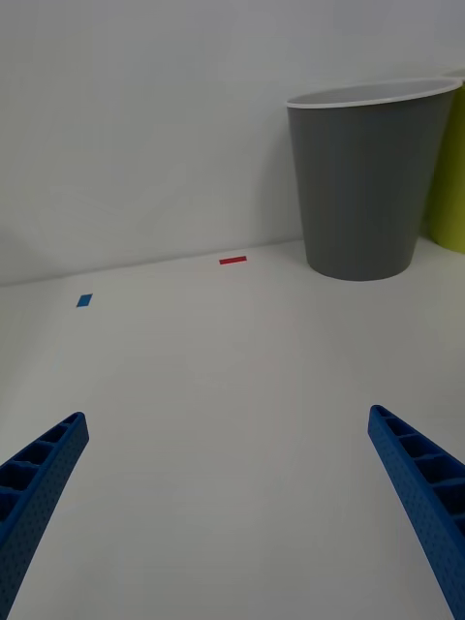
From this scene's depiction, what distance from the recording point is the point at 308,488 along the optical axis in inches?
10.98

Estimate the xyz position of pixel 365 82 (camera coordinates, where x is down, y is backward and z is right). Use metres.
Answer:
(-0.332, -0.545, 0.194)

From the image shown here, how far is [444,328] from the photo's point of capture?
0.42m

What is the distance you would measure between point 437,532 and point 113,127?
0.61 meters

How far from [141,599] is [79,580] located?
0.04 meters

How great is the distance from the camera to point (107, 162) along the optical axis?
1.899 feet

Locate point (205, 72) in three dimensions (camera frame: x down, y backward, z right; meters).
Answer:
(-0.334, -0.525, -0.035)

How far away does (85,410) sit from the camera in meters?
0.38

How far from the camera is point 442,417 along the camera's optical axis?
1.055 feet

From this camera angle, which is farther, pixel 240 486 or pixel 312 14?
pixel 312 14

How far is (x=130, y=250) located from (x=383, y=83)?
1.521 ft

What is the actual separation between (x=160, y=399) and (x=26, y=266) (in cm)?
43.0

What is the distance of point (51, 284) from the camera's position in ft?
2.16

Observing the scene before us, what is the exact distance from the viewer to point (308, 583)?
225 mm

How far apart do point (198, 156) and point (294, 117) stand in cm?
17.9

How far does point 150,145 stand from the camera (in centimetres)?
57.1

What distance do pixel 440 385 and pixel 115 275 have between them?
513mm

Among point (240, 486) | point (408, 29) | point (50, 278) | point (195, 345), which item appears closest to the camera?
point (240, 486)

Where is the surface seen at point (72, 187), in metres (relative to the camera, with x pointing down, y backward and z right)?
(-0.195, -0.594, -0.249)

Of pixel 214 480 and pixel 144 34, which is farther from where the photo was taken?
pixel 144 34

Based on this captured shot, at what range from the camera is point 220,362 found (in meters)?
0.42

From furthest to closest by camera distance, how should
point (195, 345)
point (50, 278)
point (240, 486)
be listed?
point (50, 278), point (195, 345), point (240, 486)

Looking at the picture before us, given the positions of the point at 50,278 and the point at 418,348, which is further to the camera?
the point at 50,278
